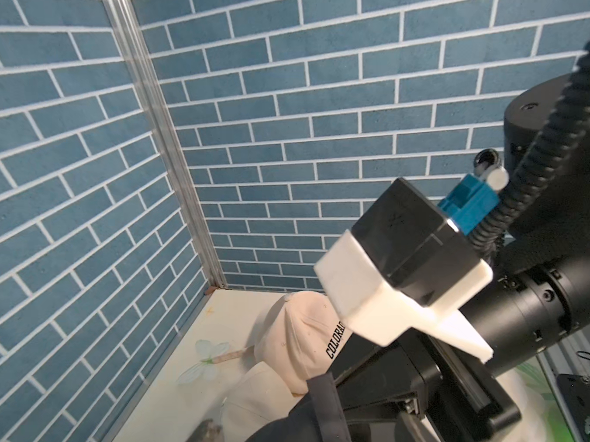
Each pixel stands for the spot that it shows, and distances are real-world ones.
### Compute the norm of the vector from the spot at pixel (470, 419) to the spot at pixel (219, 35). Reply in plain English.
Straight-line distance, the spot at pixel (470, 419) to the spot at pixel (219, 35): 0.631 m.

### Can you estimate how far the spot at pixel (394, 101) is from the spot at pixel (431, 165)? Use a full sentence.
Taking depth into account, the spot at pixel (431, 165) and the spot at pixel (394, 101) are 0.132 m apart.

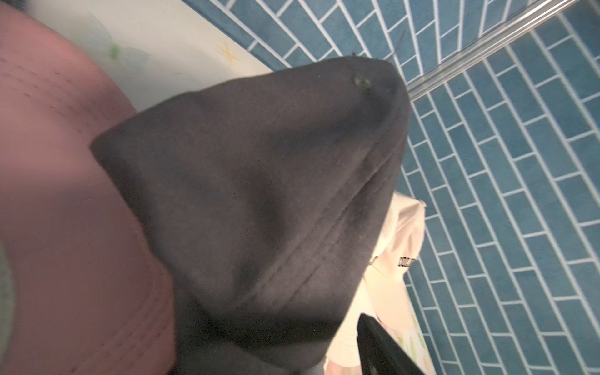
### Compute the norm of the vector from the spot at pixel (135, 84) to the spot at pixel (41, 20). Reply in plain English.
Straight-line distance, the spot at pixel (135, 84) to the spot at pixel (41, 20): 0.050 m.

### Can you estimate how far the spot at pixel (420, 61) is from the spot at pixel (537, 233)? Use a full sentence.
Taking depth into account, the spot at pixel (537, 233) and the spot at pixel (420, 61) are 0.441 m apart.

